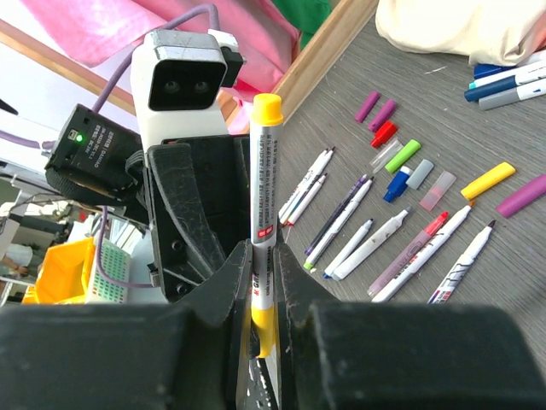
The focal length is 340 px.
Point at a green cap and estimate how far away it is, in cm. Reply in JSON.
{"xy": [412, 147], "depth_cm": 35.1}
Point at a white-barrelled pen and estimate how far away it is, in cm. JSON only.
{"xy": [363, 231], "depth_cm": 36.3}
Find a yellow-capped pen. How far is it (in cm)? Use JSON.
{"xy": [266, 119], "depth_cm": 10.8}
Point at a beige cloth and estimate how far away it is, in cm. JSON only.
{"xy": [493, 32], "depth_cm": 28.7}
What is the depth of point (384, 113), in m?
0.399
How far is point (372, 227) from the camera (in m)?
0.364
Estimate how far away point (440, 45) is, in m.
0.347
